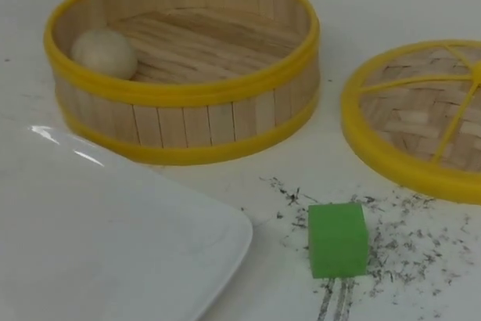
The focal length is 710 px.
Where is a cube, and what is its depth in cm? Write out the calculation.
Pixel: (338, 229)
Edge pixels: (337, 203), (339, 277)
Apparent size = √((339 − 337)² + (277 − 203)²) = 74 px
Actual size ≈ 4.8 cm
Distance from the camera = focal length × actual size / apparent size = 710 × 4.8 / 74 = 46.1 cm
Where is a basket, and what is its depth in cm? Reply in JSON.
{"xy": [220, 27], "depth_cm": 65.1}
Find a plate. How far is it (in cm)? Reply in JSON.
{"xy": [52, 244], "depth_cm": 46.7}
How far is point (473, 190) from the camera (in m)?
0.507
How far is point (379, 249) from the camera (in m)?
0.479
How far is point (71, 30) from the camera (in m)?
0.590
